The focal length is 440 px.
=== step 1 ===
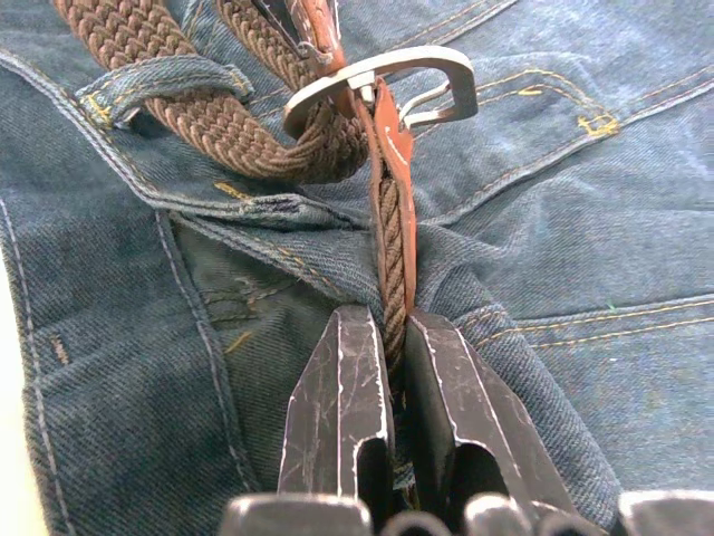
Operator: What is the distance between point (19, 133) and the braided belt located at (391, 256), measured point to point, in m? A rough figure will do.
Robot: ~0.13m.
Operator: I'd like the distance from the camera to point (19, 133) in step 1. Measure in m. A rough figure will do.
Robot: ~0.14m.
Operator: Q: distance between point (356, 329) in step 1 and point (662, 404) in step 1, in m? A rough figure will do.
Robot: ~0.12m.
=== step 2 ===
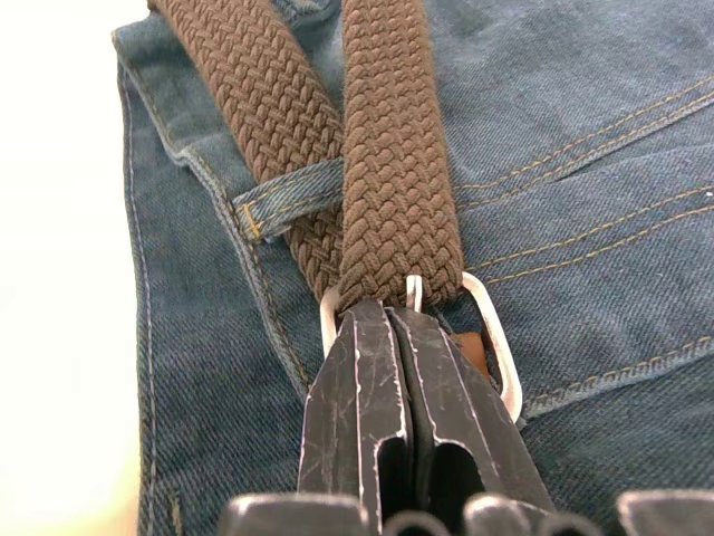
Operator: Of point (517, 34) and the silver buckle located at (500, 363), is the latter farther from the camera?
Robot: No.
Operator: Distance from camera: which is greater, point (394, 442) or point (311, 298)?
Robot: Point (311, 298).
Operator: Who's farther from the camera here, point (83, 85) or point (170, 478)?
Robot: Point (83, 85).
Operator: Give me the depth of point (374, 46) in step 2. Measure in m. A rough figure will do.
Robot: ~0.13m.
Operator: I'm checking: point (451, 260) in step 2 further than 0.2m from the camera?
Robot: No.
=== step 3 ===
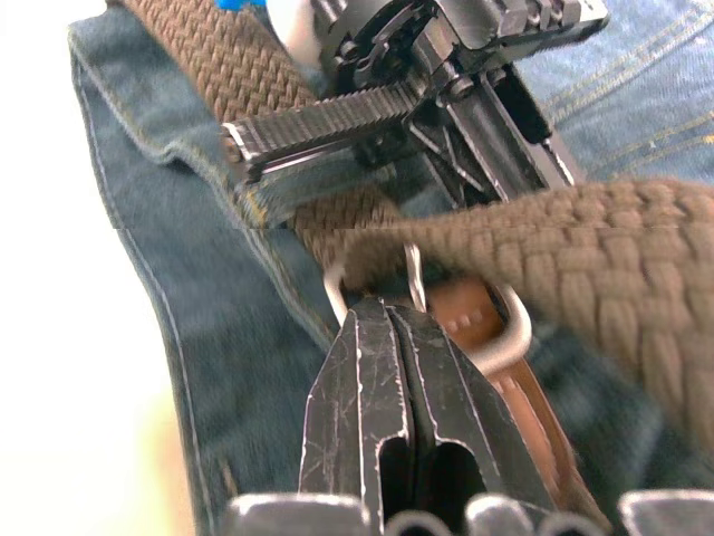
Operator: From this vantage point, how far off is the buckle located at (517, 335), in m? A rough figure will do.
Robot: ~0.10m.
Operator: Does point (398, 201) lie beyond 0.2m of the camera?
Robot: No.
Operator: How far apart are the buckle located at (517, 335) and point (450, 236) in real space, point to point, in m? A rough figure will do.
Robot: ~0.03m.
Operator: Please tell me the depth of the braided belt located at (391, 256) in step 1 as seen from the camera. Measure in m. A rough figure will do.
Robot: ~0.09m.
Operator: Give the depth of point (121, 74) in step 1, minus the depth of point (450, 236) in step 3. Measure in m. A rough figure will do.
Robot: 0.04m.
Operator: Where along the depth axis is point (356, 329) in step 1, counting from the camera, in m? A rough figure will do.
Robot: ~0.08m.
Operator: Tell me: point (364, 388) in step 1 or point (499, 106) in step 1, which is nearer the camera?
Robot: Point (364, 388) in step 1.
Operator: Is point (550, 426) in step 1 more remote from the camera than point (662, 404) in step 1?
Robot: No.
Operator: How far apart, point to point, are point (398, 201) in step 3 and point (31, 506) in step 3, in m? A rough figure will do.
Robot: ~0.12m.
